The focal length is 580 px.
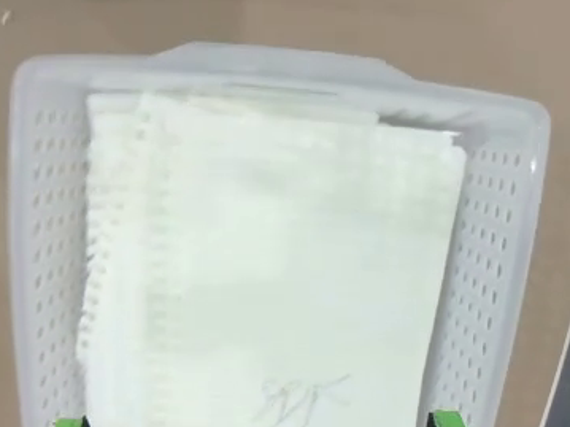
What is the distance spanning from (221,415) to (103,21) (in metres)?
0.217

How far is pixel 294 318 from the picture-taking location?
29.3 centimetres

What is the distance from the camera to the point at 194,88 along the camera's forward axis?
0.252 meters

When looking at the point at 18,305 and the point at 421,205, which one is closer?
the point at 18,305

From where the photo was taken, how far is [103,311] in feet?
0.895

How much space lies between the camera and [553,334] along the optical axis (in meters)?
0.303

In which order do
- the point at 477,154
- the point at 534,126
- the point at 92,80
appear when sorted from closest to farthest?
the point at 534,126, the point at 92,80, the point at 477,154

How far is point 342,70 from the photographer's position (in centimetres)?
21.3

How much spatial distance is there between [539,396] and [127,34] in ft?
1.004

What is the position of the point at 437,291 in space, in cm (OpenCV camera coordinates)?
(7.9, 3.9, 29.2)

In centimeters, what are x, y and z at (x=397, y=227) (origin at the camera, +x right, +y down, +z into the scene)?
(5.6, 0.7, 28.6)

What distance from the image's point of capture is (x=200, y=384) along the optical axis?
0.291 metres

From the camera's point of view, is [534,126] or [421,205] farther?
[421,205]

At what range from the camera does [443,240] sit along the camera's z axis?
0.942 feet

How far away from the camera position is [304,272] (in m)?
0.290

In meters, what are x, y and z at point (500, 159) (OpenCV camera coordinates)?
(0.094, -0.026, 0.243)

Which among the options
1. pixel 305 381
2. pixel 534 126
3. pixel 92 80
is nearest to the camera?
pixel 534 126

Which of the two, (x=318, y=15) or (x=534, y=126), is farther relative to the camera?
(x=318, y=15)

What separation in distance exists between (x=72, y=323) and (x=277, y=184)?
125 mm

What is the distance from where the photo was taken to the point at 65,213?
0.861ft

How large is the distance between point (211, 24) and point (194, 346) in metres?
0.163

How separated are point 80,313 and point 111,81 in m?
0.119

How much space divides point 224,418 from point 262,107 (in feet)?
0.535
